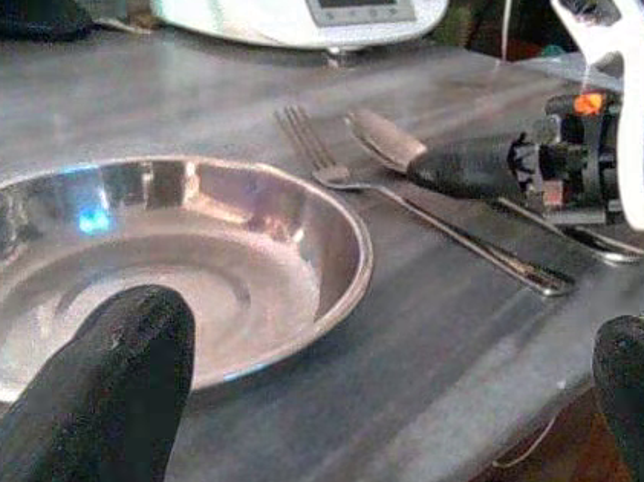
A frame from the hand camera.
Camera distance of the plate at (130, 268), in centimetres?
I'd say 26.5 centimetres.

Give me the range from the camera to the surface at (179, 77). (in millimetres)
543 millimetres.

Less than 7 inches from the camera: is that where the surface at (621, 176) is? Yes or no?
no

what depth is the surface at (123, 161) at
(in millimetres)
Maybe 286 millimetres.

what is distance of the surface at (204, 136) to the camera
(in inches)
Depth: 16.5 inches.

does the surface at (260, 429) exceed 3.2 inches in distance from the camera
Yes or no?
yes

